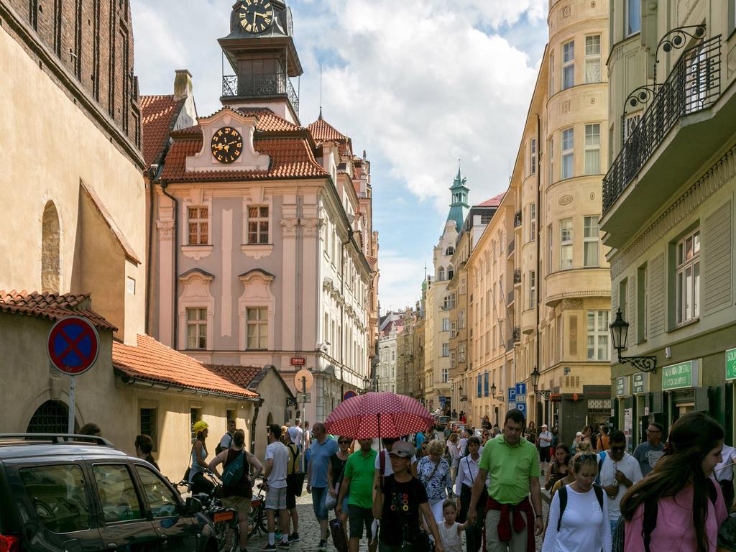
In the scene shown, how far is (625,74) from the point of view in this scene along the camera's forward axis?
2336cm

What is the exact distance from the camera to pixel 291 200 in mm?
41344

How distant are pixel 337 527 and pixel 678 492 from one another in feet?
23.6

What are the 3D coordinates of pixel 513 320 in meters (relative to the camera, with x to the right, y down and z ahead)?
(8.34, 2.57, 56.91)

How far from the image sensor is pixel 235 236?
4194cm

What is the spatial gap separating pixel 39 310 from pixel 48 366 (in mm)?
1134

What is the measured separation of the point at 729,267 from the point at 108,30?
49.5 ft

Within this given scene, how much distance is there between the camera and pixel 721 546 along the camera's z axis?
433 cm

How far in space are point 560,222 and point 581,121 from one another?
141 inches

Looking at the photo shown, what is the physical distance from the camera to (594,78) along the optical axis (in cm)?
3412

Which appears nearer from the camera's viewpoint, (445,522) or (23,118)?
(445,522)

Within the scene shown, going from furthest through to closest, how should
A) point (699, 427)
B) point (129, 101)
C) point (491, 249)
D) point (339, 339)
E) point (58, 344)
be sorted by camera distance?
point (491, 249) → point (339, 339) → point (129, 101) → point (58, 344) → point (699, 427)

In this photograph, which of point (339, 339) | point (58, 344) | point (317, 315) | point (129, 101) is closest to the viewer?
point (58, 344)

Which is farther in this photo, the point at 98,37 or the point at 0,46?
the point at 98,37

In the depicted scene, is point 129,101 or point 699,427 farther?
point 129,101

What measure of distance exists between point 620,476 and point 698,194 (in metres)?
8.03

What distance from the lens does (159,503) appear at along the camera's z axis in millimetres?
8289

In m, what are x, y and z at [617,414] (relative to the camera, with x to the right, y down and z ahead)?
(6.37, 3.54, 25.39)

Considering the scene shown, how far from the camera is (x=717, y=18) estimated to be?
50.4 feet

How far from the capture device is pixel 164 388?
2047 cm

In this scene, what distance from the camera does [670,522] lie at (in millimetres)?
4711

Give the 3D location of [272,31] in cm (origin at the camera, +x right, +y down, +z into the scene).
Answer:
(-496, -1264, 5131)

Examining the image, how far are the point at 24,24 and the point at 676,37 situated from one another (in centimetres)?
1126
